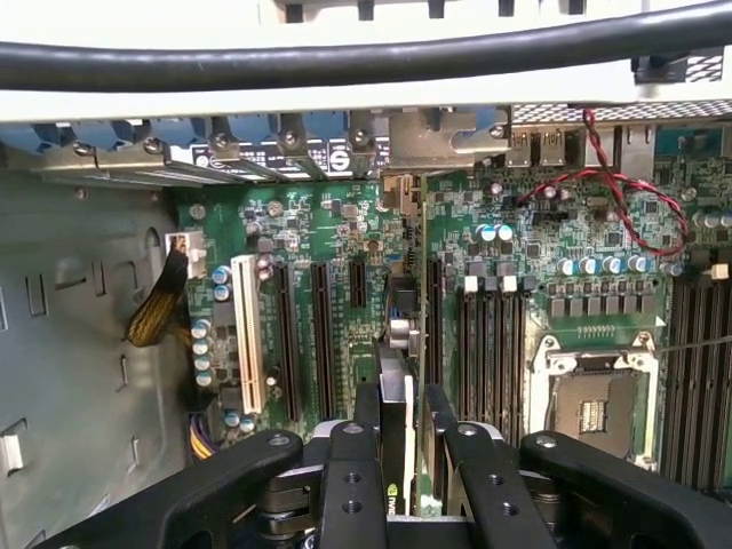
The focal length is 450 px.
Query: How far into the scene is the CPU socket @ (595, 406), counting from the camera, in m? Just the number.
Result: 0.263
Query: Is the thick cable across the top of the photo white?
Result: No, it is black.
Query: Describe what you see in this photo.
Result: The inside of an open computer case is shown, with a green circuit board full of slots, connectors and small components. A black gripper reaches in from the bottom and holds an upright card near the middle. A thick black cable runs across the top, and there are loose wires on the left and a twisted red and black wire on the right.
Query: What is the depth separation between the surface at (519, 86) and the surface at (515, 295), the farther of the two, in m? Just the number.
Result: 0.158
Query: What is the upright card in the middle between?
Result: The upright card is between the black fingers of the gripper.
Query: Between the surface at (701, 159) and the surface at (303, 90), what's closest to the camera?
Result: surface at (303, 90)
